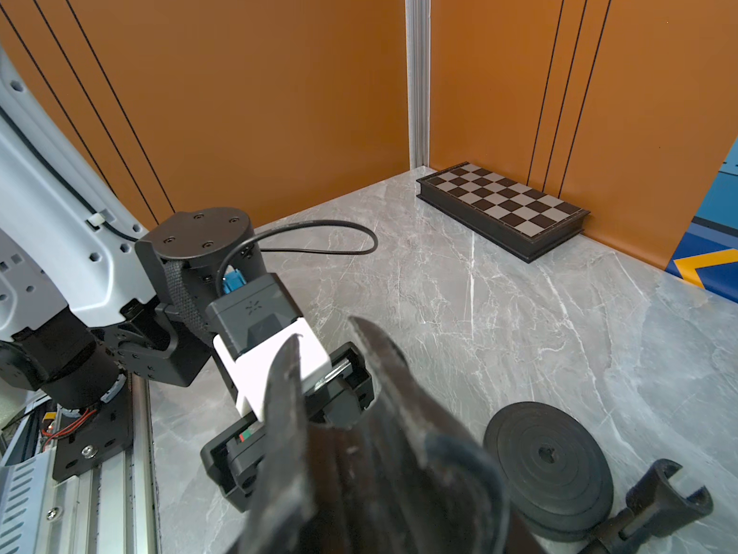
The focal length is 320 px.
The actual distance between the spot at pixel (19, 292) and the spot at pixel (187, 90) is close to 42.6 cm.
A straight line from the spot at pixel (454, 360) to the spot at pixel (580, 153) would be 42.8 cm long.
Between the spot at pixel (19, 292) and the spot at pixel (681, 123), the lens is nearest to the spot at pixel (19, 292).
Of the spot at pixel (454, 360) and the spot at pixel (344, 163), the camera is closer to the spot at pixel (454, 360).
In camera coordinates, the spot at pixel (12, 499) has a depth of 34.5 cm.
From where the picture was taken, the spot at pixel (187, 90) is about 58.0 cm away.
